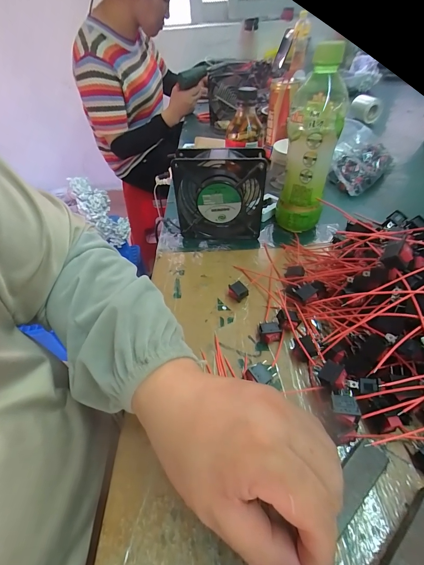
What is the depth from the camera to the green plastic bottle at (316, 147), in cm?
36.6
